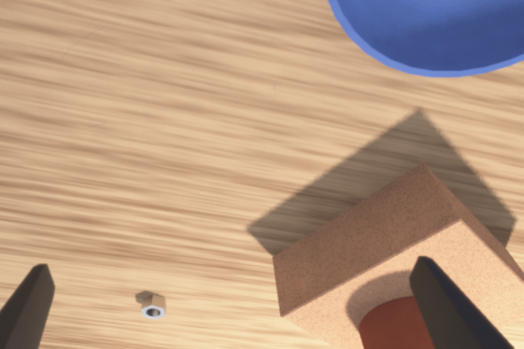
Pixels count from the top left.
From the fingertips, the distance to the nut near [153, 307] comes to 214 mm.
Relative to my fingers, the box near [385, 256] is on my right.
Counting only the direction the gripper points, the box near [385, 256] is ahead of the jaw tips by 71 mm.
Counting only the direction the gripper points, the spot at pixel [179, 106] is ahead of the jaw tips by 112 mm.
The lateral offset of the spot at pixel [179, 106] from the gripper fingertips is 21 mm to the left.
